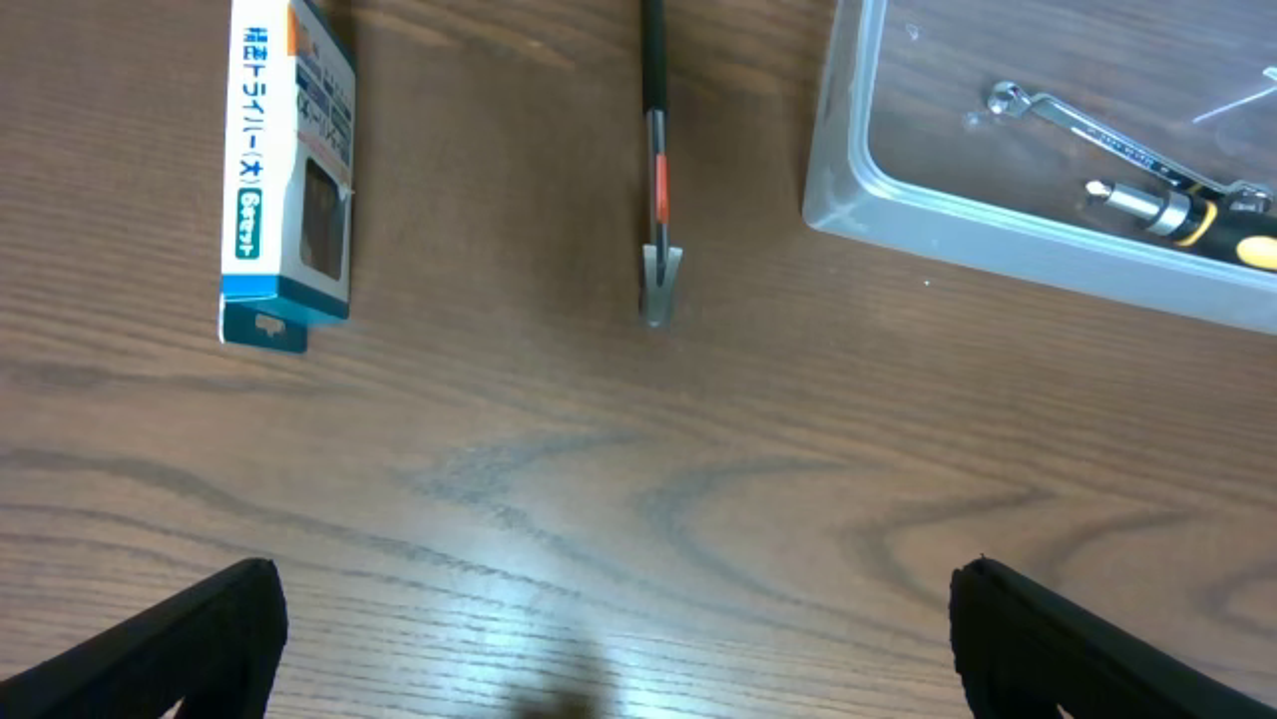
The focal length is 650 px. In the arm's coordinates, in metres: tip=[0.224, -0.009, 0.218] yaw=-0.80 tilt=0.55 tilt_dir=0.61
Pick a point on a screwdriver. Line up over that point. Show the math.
Screwdriver: at (1230, 236)
Going straight down, the gripper lands at: (595, 468)
Error right in the picture ≈ 0.333 m
Error up in the picture ≈ 0.124 m
Picture right, in the arm's axes = (cos(yaw), sin(yaw)) = (cos(-0.80), sin(-0.80)) = (0.697, -0.717)
Picture up, in the arm's axes = (-sin(yaw), cos(yaw)) = (0.717, 0.697)
Move = error right × picture right + error up × picture up = 0.333 × (0.697, -0.717) + 0.124 × (0.717, 0.697) = (0.321, -0.152) m
Target = tip + move = (0.224, -0.009) + (0.321, -0.152) = (0.545, -0.161) m
Distance to move = √(0.321² + (-0.152)²) = 0.355 m
Already lined up (within 0.02 m)? 0.355 ≥ 0.02, so no
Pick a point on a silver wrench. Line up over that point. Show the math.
Silver wrench: at (1008, 102)
Going straight down, the gripper lands at: (595, 468)
Error right in the picture ≈ 0.224 m
Error up in the picture ≈ 0.201 m
Picture right, in the arm's axes = (cos(yaw), sin(yaw)) = (cos(-0.80), sin(-0.80)) = (0.697, -0.717)
Picture up, in the arm's axes = (-sin(yaw), cos(yaw)) = (0.717, 0.697)
Move = error right × picture right + error up × picture up = 0.224 × (0.697, -0.717) + 0.201 × (0.717, 0.697) = (0.300, -0.021) m
Target = tip + move = (0.224, -0.009) + (0.300, -0.021) = (0.524, -0.030) m
Distance to move = √(0.300² + (-0.021)²) = 0.301 m
Already lined up (within 0.02 m)? 0.301 ≥ 0.02, so no
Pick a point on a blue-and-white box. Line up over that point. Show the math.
Blue-and-white box: at (290, 82)
Going straight down, the gripper lands at: (595, 468)
Error right in the picture ≈ -0.124 m
Error up in the picture ≈ 0.154 m
Picture right, in the arm's axes = (cos(yaw), sin(yaw)) = (cos(-0.80), sin(-0.80)) = (0.697, -0.717)
Picture up, in the arm's axes = (-sin(yaw), cos(yaw)) = (0.717, 0.697)
Move = error right × picture right + error up × picture up = -0.124 × (0.697, -0.717) + 0.154 × (0.717, 0.697) = (0.024, 0.196) m
Target = tip + move = (0.224, -0.009) + (0.024, 0.196) = (0.248, 0.187) m
Distance to move = √(0.024² + 0.196²) = 0.197 m
Already lined up (within 0.02 m)? 0.197 ≥ 0.02, so no
